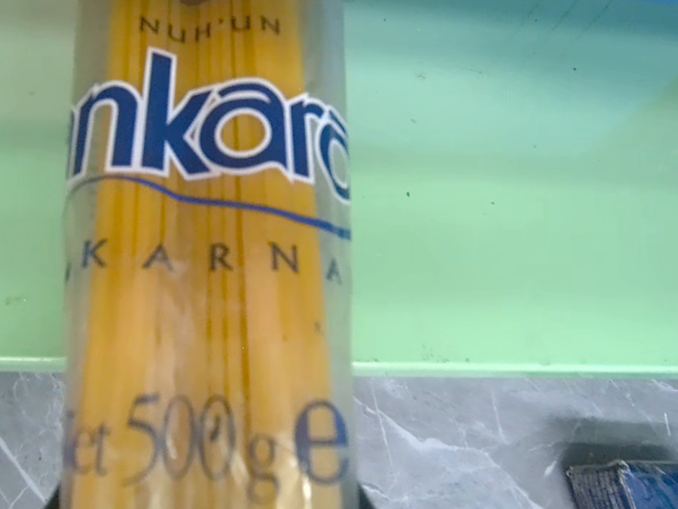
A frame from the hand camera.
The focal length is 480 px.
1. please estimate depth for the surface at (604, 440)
About 13.2 in from the camera.
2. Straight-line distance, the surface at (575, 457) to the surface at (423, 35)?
9.0 in or so.
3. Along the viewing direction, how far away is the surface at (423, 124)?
8.4 in from the camera.
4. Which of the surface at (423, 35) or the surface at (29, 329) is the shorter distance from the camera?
The surface at (29, 329), it seems.
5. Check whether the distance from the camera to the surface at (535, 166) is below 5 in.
No.
